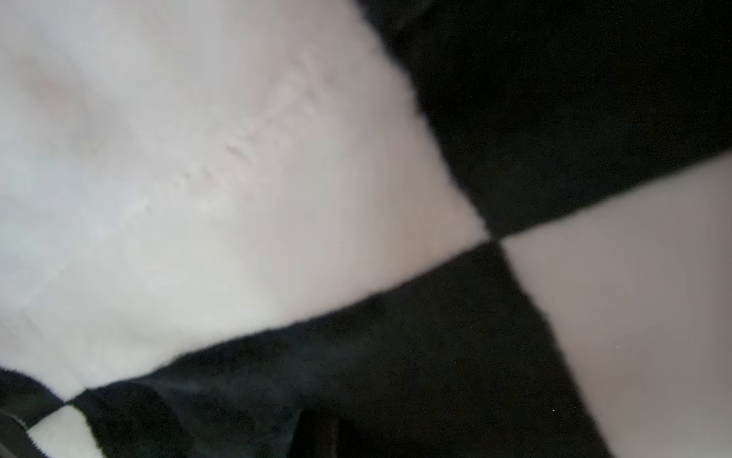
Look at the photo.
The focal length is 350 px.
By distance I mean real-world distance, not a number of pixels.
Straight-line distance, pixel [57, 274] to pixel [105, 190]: 37 mm.
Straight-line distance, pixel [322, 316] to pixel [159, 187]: 42 mm.
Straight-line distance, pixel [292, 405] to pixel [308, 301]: 33 mm.
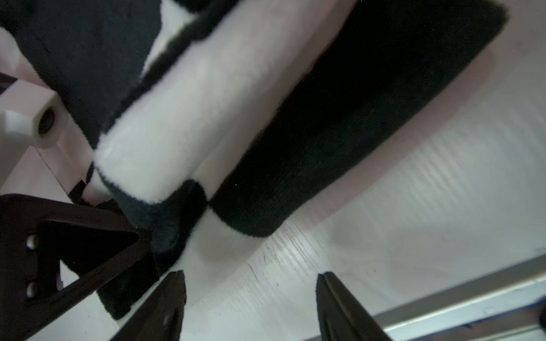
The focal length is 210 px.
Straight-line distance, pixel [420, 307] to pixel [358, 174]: 70 mm.
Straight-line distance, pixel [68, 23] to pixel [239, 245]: 193 mm.
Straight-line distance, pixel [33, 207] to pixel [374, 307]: 192 mm.
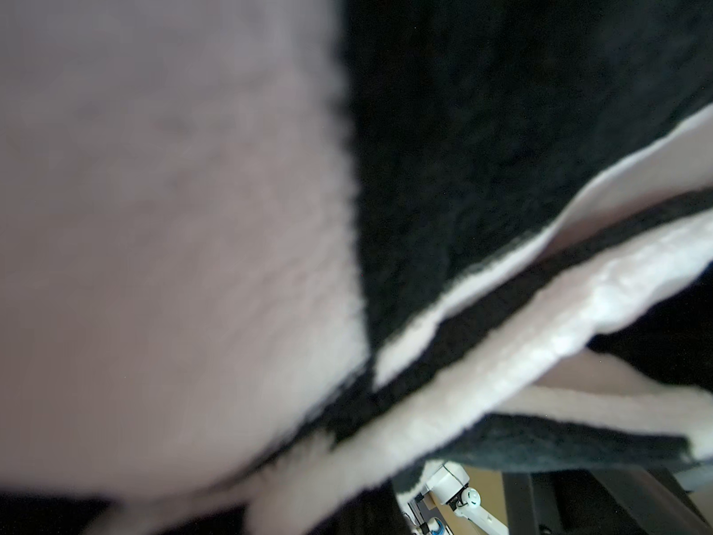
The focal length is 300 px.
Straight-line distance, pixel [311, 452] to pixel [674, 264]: 86 mm.
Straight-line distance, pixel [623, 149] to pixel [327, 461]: 85 mm.
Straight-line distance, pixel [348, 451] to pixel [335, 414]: 8 mm.
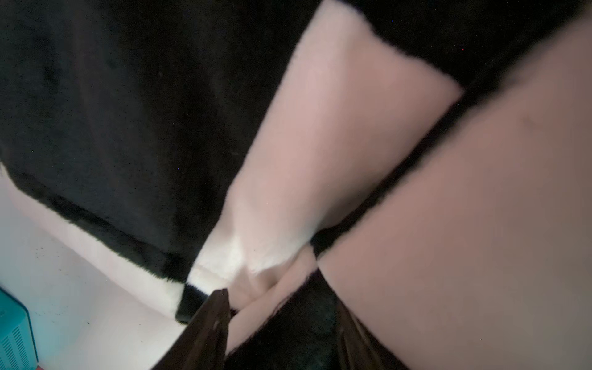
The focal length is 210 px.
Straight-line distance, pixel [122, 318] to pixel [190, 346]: 262 mm.
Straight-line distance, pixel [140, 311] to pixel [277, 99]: 260 mm.
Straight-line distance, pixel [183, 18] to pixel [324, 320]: 134 mm.
